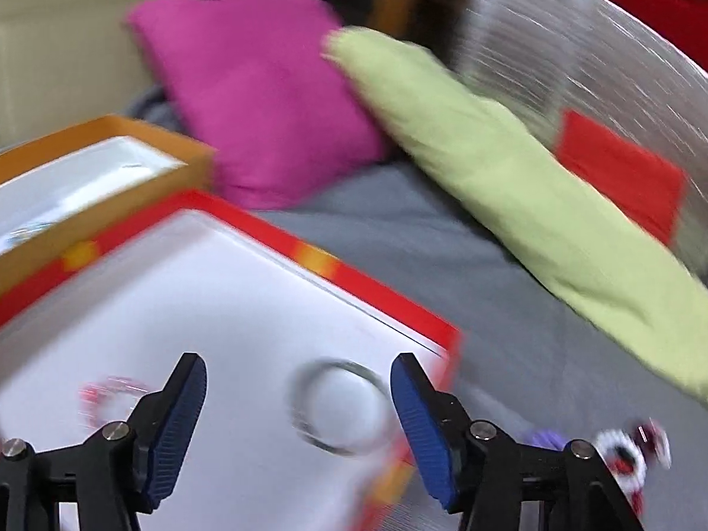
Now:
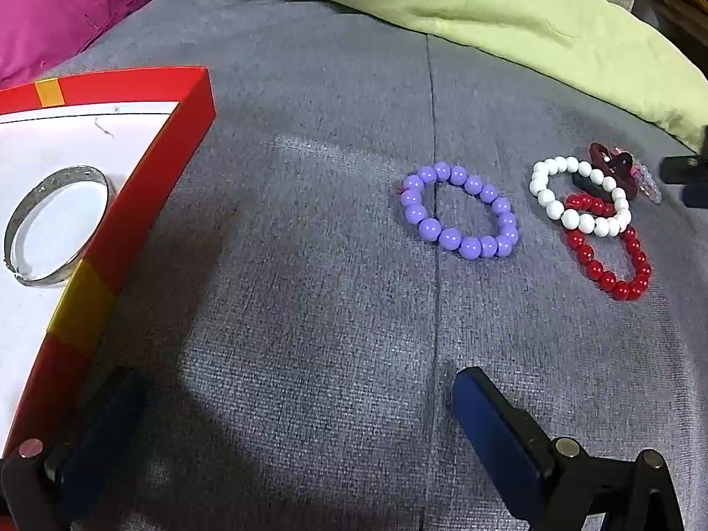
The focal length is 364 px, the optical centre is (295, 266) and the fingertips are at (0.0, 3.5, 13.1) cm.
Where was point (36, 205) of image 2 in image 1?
[318, 374]
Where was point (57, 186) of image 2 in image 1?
[334, 366]
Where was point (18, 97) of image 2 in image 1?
[275, 237]
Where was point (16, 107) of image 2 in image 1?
[269, 243]
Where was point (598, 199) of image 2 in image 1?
[628, 466]
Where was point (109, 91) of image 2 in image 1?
[375, 298]
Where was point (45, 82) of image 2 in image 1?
[317, 252]
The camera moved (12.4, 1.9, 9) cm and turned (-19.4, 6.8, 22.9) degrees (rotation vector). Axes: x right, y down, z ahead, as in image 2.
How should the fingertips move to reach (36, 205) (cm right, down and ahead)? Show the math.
Match in image 1: (318, 374)
Lens distortion: too large to triangulate
Depth by eye ≈ 14.7 cm
Right of the camera ≈ -13.0 cm
Down from the camera ≈ -3.1 cm
From the fingertips = (right, down, depth) − fingertips = (-13.0, -3.1, 14.7) − (0.0, 3.5, 13.1) = (-13.0, -6.6, 1.6) cm
Would the fingertips close on that exact spot? no
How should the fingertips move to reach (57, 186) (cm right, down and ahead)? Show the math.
Match in image 1: (334, 366)
Lens distortion: too large to triangulate
Depth by eye ≈ 15.1 cm
Right of the camera ≈ -12.0 cm
Down from the camera ≈ -4.0 cm
From the fingertips = (right, down, depth) − fingertips = (-12.0, -4.0, 15.1) − (0.0, 3.5, 13.1) = (-12.0, -7.5, 2.0) cm
Would the fingertips close on that exact spot? no
